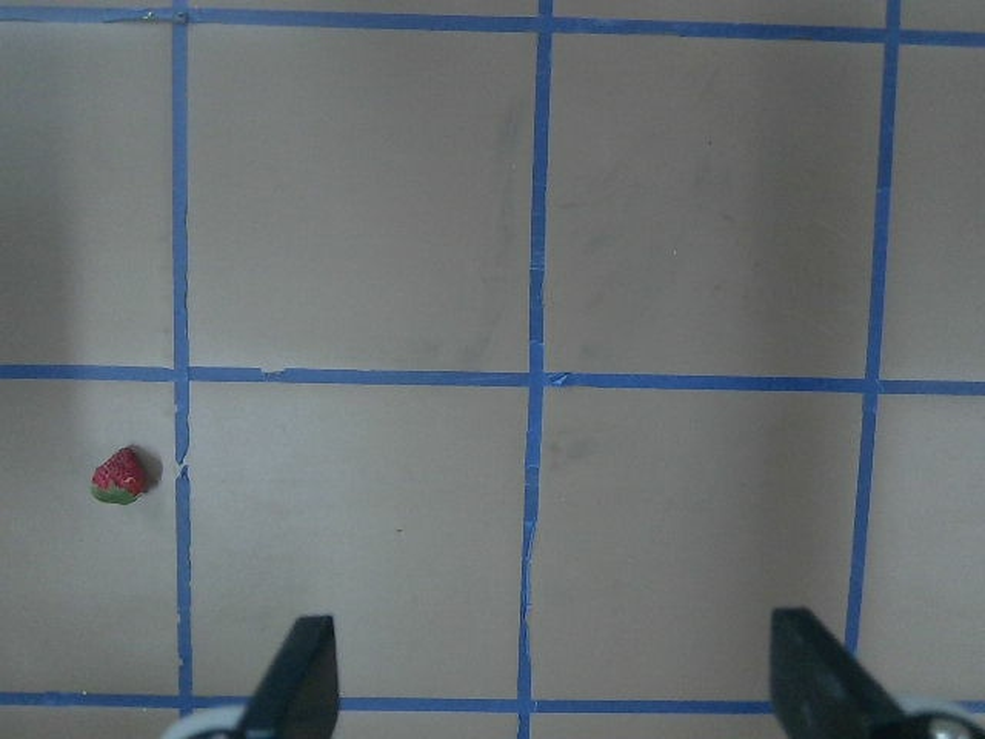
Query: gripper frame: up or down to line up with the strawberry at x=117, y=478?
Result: Go down.
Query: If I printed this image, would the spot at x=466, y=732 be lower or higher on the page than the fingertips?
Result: In the image, the spot at x=466, y=732 appears lower than the fingertips.
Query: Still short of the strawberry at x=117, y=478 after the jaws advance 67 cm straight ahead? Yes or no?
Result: no
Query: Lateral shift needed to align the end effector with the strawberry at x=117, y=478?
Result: Just about 264 mm left.
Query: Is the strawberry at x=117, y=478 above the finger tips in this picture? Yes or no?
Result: Yes.
